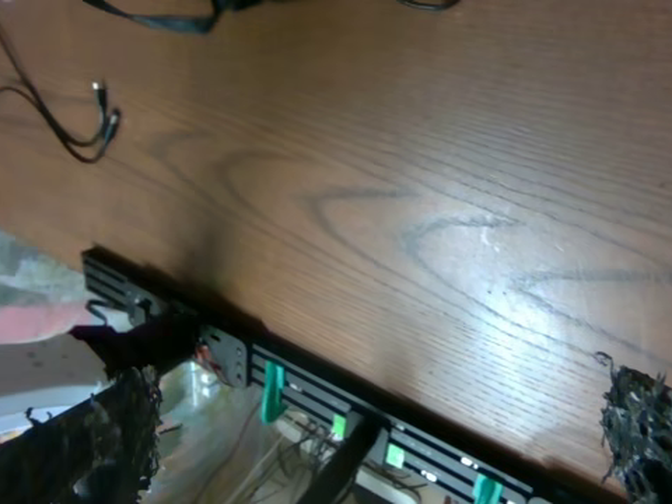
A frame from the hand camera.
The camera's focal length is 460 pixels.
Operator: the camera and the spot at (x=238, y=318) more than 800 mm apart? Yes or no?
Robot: no
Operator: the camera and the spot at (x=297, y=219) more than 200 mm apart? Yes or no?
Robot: yes
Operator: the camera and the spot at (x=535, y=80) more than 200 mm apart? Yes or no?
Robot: yes
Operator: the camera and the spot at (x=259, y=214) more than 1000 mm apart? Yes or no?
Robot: no
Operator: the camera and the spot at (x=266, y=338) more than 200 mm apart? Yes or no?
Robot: yes
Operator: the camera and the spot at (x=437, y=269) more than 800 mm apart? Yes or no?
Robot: no
